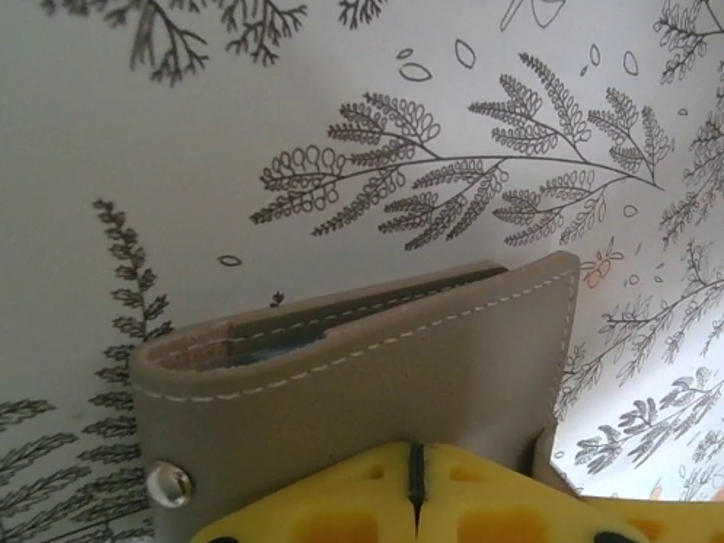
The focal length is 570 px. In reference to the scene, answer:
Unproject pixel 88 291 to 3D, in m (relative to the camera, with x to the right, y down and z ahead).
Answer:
(-0.033, 0.002, 0.072)

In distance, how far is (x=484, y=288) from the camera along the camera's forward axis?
0.314ft

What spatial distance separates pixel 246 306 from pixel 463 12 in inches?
2.21

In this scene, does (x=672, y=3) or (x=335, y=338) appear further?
(x=672, y=3)

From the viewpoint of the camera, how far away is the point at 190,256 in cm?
7.7

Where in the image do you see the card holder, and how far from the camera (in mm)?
(356, 380), 82 mm

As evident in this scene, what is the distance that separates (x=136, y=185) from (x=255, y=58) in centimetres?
2.2

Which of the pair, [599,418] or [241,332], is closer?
[241,332]

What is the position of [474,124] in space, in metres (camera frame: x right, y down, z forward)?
(0.019, -0.025, 0.096)

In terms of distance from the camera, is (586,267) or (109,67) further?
(586,267)

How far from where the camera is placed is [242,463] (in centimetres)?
7.6

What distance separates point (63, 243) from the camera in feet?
0.223

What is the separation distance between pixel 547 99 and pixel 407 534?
0.263 feet

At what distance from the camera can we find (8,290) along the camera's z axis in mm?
67

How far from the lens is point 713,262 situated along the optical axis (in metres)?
0.176

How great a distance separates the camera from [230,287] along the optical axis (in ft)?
0.270

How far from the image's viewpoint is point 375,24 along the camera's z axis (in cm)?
7.9

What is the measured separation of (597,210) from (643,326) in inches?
2.20
